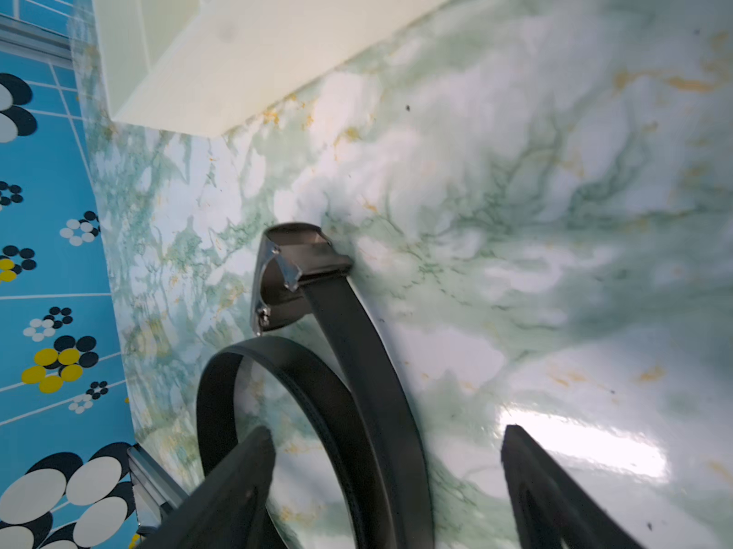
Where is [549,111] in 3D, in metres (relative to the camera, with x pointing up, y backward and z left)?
(0.057, -0.112, -0.069)

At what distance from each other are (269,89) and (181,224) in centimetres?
20.1

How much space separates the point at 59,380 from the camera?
0.558 meters

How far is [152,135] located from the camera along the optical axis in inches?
13.61

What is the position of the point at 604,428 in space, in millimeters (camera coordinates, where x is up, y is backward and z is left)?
(-55, -114, -90)

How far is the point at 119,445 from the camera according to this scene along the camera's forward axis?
0.614m

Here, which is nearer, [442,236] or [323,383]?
[442,236]

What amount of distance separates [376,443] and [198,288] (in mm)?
252

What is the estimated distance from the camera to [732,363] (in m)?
0.091

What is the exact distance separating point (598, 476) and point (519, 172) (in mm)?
115

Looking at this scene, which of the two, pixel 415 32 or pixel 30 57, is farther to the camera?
pixel 30 57

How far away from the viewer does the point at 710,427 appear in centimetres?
9.6

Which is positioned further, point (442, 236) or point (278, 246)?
point (278, 246)

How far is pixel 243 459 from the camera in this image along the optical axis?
80 mm

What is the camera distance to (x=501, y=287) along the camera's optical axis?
0.131m

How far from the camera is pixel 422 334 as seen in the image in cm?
15.9

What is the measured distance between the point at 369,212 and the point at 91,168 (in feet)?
1.989

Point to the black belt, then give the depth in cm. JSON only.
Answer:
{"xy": [365, 362], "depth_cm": 16.1}
